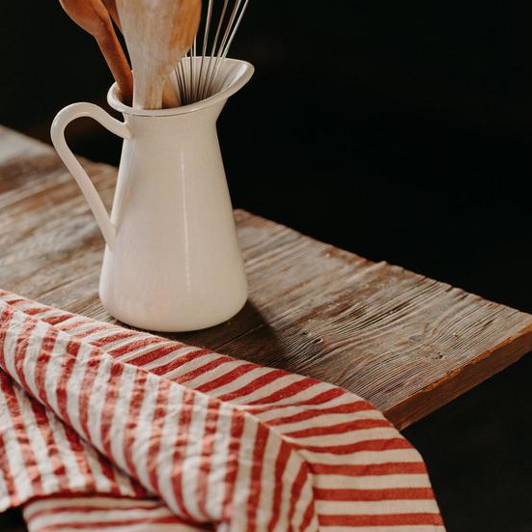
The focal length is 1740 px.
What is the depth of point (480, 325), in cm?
150.8
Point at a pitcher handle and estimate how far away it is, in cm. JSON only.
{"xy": [78, 167], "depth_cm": 149.1}
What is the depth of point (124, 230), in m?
1.495
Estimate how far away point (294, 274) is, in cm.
161.4
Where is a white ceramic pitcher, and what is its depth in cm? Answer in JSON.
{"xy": [165, 212], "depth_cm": 147.2}
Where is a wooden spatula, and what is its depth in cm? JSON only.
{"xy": [154, 7], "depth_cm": 134.4}
